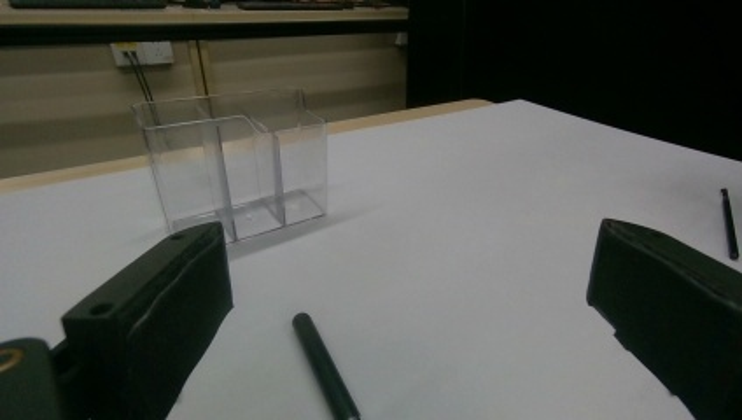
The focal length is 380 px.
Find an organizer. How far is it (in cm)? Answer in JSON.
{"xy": [238, 144], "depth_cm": 26.3}
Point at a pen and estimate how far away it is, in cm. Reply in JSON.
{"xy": [336, 392], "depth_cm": 18.4}
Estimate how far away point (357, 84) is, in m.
1.810
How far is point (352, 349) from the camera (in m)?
0.219
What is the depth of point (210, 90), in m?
1.406
